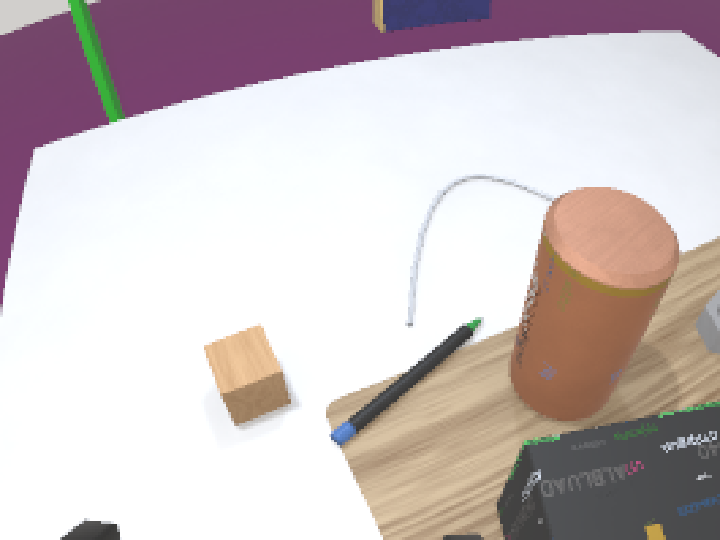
> Which would the camera see as farther away: the pen @ <403, 383> or pixel <316, 215>? Return JSON.
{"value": "pixel <316, 215>"}
> Less than 20 centimeters between the lens and the block @ <248, 375>? Return JSON.
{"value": false}
> I'd like the distance from the camera to the box @ <639, 516>. [cm] Return JSON.
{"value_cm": 19.8}
> Assess if pixel <44, 191> is at a larger distance from the camera than pixel <574, 454>. Return JSON.
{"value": true}
> What is the depth value of pixel <669, 449>, in cm? Return JSON.
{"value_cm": 21.7}
> Could you check which is nearer to the camera, pixel <618, 99> or the can @ <590, 299>? Return JSON.
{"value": "can @ <590, 299>"}
> Not the pixel distance, the real one: how far is the can @ <590, 299> from the pen @ <403, 383>, in cm? Return JSON.
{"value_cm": 12.8}
> Depth of pixel <158, 440> from the viewer, in cm? Return JSON.
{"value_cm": 31.8}
